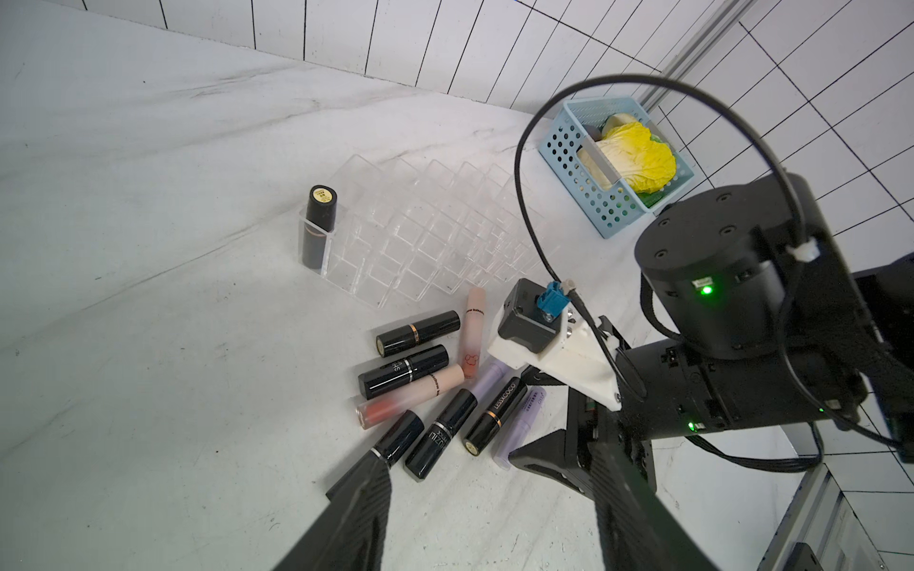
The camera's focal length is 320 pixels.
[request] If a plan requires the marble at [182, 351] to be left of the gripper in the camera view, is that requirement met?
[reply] yes
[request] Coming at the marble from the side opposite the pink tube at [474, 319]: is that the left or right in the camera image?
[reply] left
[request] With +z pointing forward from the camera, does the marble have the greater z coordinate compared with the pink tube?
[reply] no
